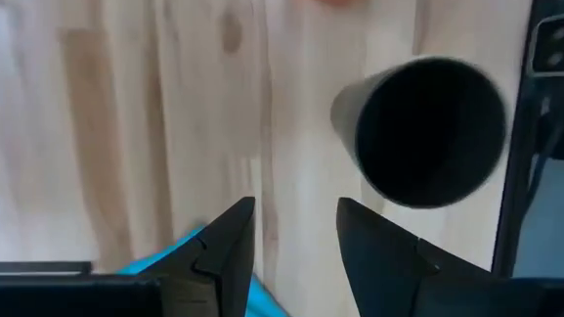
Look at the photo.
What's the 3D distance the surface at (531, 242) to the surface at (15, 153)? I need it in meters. About 0.513 m.
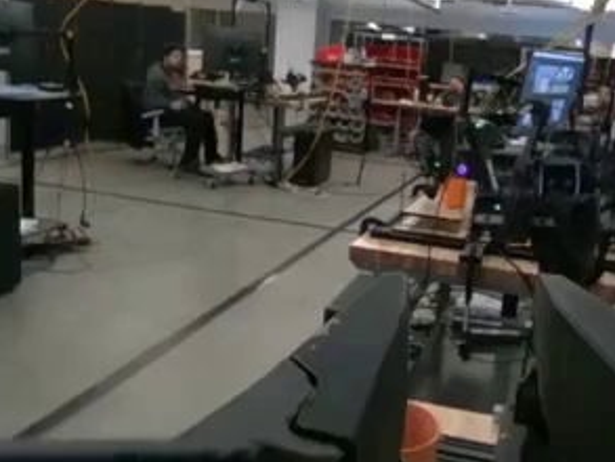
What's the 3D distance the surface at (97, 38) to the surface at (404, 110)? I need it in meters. About 2.570 m.
